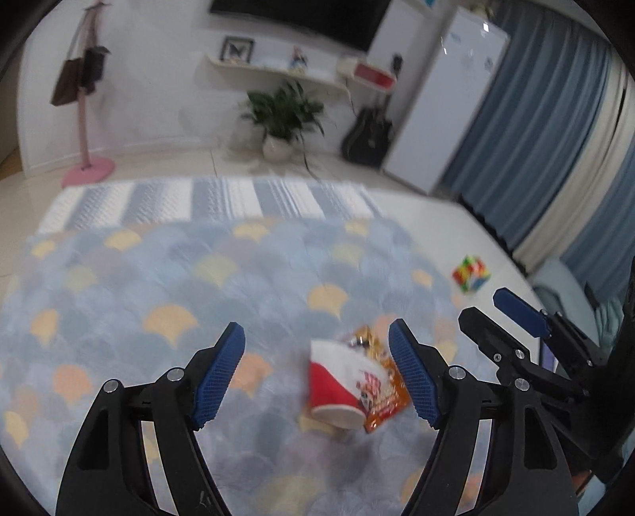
How far away does the spot at (x=515, y=365) sit from the point where this was shot in cm? No need to be exact. Just the number.

8

Tell me which of the point at pixel (x=159, y=286) and the spot at (x=492, y=374) is more distant from the lens.

spot at (x=492, y=374)

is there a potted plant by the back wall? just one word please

yes

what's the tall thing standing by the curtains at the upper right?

a white fridge

The orange snack wrapper at pixel (x=387, y=391) is how far from the camera in cm? No need to be exact. Just the number.

22

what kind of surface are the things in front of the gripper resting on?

they're on a surface covered with a blue-grey cloth with a scallop pattern.

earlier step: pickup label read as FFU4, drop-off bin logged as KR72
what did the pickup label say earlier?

the pickup label said FFU4.

How much further from the camera does the spot at (x=383, y=103) appear to be than the spot at (x=412, y=419) in cm? No need to be exact. Just the number.

134

